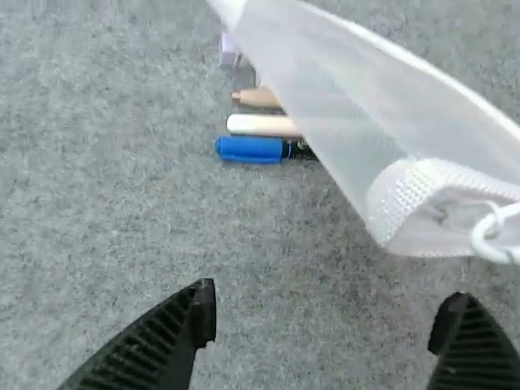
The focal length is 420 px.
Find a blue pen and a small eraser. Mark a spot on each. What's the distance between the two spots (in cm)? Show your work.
Blue pen: pixel (240, 149), depth ≈ 25.9 cm
Small eraser: pixel (230, 54), depth ≈ 28.0 cm
Difference across the image ≈ 6.6 cm
Depth difference = 28.0 - 25.9 = 2.1 cm
Total distance = √(difference across the image² + depth difference²) = √(6.6² + 2.1²) = 6.9 cm
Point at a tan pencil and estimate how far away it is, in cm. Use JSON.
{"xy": [261, 98], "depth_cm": 27.6}
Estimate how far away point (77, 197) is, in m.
0.24
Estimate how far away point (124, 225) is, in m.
0.24
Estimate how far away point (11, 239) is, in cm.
22.7
